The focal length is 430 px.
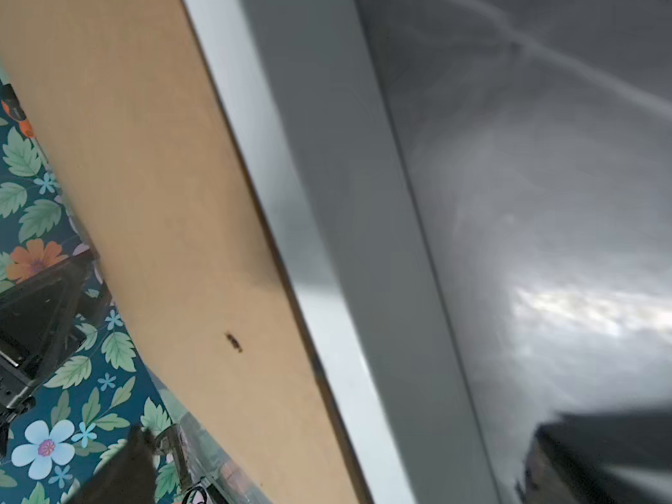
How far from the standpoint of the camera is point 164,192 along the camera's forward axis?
0.448 ft

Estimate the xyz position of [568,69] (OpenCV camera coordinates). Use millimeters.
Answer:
(34, -25, 60)

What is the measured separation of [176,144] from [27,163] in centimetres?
80.2

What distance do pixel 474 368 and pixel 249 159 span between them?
0.07 meters

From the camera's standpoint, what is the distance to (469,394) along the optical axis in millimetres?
111

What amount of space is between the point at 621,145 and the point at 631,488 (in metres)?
0.07

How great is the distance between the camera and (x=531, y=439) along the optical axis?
0.332ft

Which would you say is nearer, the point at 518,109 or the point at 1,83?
the point at 518,109

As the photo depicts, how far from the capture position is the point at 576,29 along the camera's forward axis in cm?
5.8

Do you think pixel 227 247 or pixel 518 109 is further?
pixel 227 247

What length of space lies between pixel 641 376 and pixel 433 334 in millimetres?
39

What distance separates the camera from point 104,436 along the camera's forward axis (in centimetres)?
81.5

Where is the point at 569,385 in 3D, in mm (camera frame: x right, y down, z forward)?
(45, 24, 86)

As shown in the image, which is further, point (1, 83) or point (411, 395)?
point (1, 83)

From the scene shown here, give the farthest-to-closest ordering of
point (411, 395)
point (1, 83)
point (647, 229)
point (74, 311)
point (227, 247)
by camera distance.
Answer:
point (1, 83) > point (74, 311) > point (227, 247) > point (411, 395) > point (647, 229)

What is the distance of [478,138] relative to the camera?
76 mm

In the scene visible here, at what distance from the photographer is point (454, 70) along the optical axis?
74mm

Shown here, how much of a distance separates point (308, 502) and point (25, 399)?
11.39 inches

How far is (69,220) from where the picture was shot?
0.77 m

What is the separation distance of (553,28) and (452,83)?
0.02 metres

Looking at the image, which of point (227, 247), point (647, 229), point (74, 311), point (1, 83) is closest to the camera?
point (647, 229)

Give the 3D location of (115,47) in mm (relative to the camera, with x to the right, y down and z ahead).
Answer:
(-61, -54, 115)

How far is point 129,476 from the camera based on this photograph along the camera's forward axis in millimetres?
88
